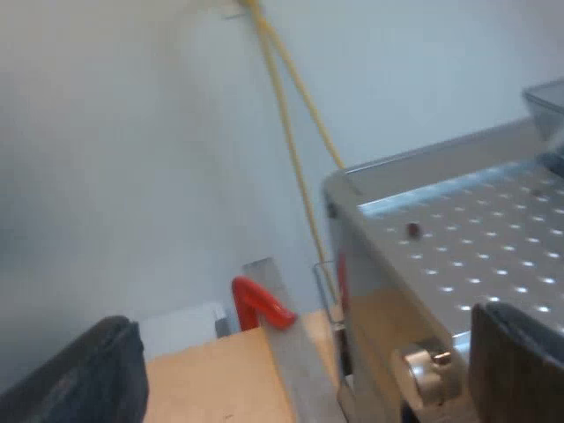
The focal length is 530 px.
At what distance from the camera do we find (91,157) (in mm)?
796

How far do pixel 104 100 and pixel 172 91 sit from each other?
96 mm

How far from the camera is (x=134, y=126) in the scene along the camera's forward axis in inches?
31.13

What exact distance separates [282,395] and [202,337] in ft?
0.615

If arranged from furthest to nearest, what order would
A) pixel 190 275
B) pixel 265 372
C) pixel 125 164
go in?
pixel 190 275 > pixel 125 164 > pixel 265 372

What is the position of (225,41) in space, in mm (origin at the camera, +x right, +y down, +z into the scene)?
(-92, -264, 774)

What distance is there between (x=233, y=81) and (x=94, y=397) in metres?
0.749

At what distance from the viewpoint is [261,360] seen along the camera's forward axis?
0.727 m

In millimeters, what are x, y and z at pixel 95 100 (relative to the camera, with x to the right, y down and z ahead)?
(-274, -176, 762)

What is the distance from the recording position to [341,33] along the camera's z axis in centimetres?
80.7

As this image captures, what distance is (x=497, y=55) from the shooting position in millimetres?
892

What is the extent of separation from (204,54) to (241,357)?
0.434m

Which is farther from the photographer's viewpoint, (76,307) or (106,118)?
(76,307)

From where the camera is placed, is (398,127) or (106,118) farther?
(398,127)

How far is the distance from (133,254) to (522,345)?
32.85 inches

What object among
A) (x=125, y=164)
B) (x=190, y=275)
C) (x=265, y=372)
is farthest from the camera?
(x=190, y=275)

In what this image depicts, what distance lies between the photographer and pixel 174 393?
2.308ft

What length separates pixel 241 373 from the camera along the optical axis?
0.714 m

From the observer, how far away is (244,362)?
72.9 centimetres

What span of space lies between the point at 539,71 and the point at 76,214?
80.6cm

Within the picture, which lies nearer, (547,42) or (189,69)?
(189,69)

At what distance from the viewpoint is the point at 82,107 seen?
76.2cm

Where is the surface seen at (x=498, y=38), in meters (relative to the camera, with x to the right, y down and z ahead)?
(0.341, -0.305, 0.880)
